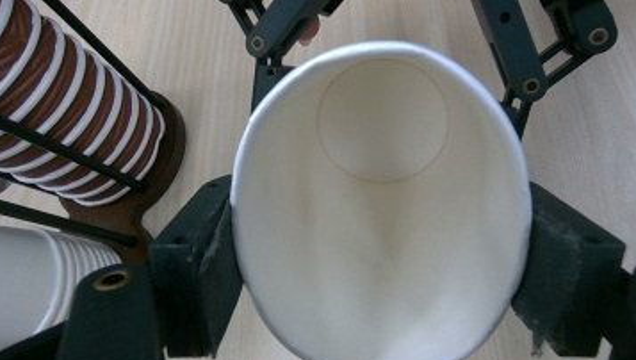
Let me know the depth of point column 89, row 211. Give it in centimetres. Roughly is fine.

Roughly 27 centimetres

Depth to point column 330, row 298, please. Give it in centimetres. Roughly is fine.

Roughly 9 centimetres

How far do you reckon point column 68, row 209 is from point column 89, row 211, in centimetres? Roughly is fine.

Roughly 2 centimetres

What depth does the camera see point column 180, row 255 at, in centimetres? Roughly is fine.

Roughly 6 centimetres

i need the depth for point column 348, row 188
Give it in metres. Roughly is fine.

Roughly 0.13 metres

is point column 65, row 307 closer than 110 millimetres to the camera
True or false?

False

